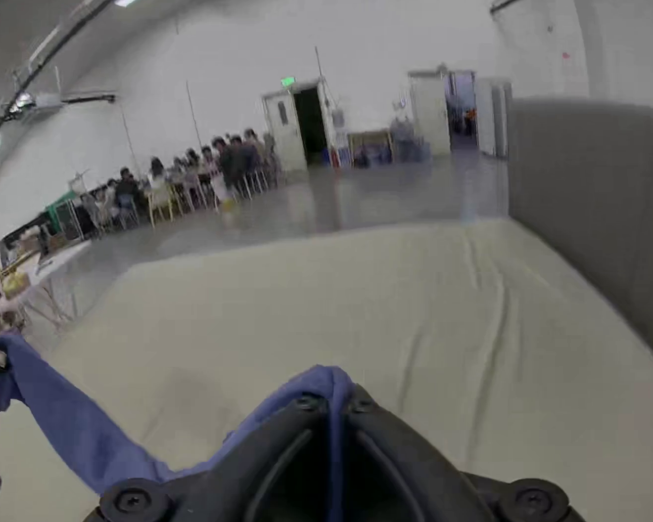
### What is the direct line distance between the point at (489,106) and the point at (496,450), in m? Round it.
I'd say 6.77 m.

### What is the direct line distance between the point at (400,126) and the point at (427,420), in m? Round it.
I'd say 6.53 m.

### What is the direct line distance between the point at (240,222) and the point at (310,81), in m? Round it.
I'd say 4.41 m.

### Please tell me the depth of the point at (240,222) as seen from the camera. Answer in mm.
Looks like 3678 mm.

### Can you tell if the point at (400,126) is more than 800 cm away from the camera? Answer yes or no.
No.

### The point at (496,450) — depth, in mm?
The depth is 312 mm.

